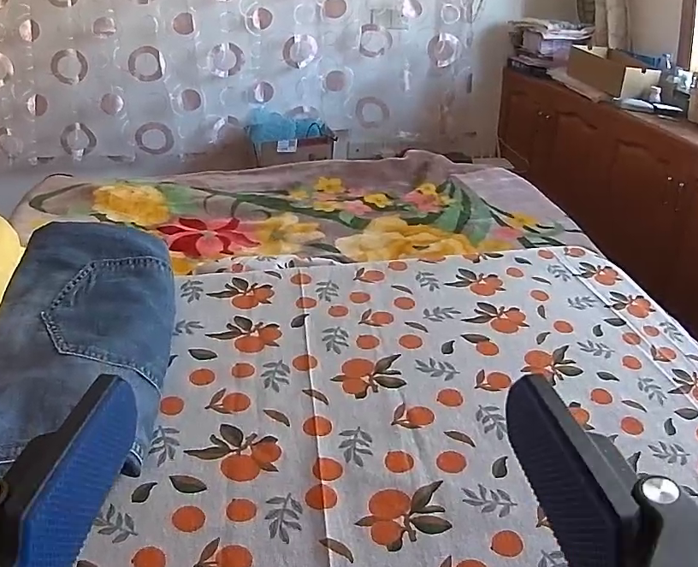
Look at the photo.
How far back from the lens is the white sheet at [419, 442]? 36.6 centimeters.
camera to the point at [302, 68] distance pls 206.2 centimeters.
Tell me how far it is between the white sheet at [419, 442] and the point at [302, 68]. 198.8 centimeters.
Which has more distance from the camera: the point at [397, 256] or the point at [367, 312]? The point at [397, 256].
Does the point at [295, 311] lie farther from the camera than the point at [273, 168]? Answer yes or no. No.
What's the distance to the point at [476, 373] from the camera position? 43.3 centimeters.
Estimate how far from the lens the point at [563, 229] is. 132.0 centimeters.
